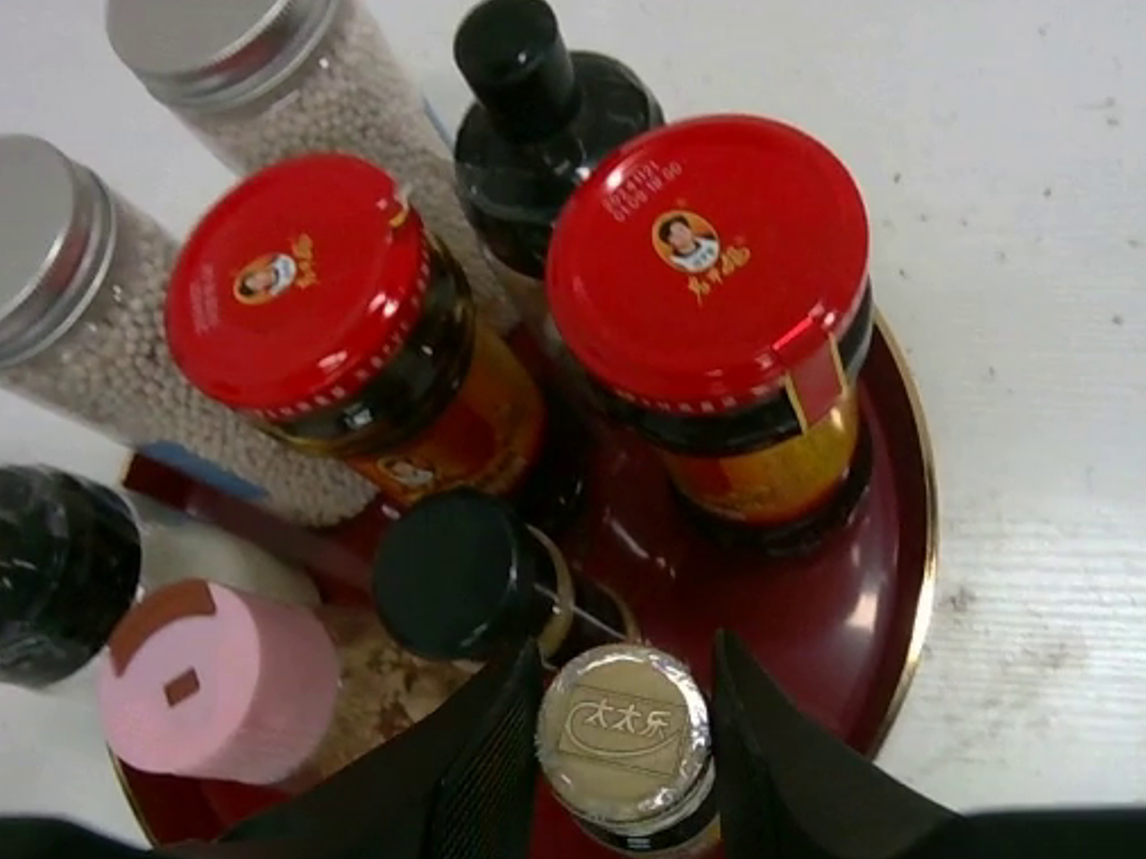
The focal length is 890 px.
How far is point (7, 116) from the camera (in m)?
0.465
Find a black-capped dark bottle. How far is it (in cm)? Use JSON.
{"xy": [467, 581], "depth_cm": 20.2}
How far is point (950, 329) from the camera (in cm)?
30.7
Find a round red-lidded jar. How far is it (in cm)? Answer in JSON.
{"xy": [710, 298], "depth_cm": 17.5}
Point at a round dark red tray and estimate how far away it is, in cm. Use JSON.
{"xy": [836, 619], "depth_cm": 28.4}
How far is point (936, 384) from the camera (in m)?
0.303
